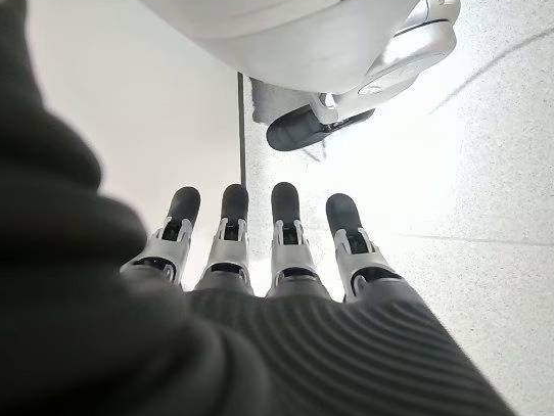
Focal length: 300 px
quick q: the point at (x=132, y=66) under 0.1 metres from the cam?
No.

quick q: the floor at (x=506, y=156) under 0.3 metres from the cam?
No.

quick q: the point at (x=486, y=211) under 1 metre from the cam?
Yes.

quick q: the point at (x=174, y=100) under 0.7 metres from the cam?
Yes.

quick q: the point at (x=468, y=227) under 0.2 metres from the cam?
No.

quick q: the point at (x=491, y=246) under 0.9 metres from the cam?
Yes.

